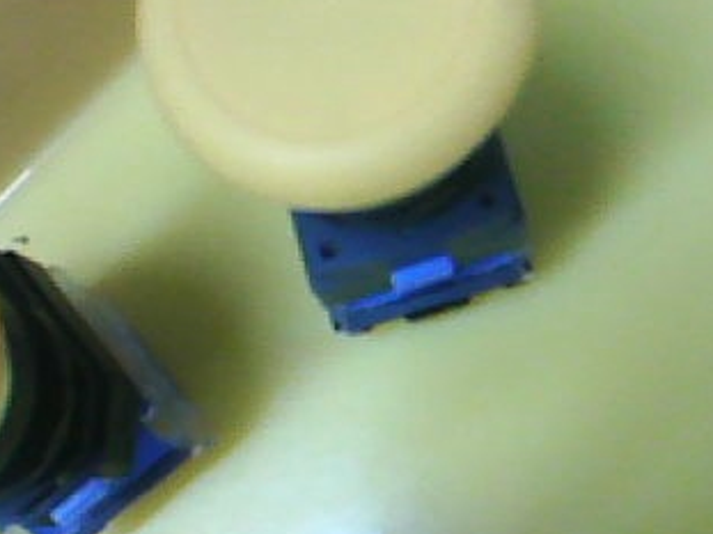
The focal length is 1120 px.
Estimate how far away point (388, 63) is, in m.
0.103
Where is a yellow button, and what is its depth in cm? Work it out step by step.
Location: (335, 51)
Opposite edges: (145, 59), (530, 59)
Size in pixels = 530 - 145 = 385 px
Real size ≈ 3.6 cm
Distance = focal length × real size / size in pixels = 1120 × 3.6 / 385 = 10.5 cm
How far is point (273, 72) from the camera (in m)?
0.105
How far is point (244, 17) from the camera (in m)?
0.106
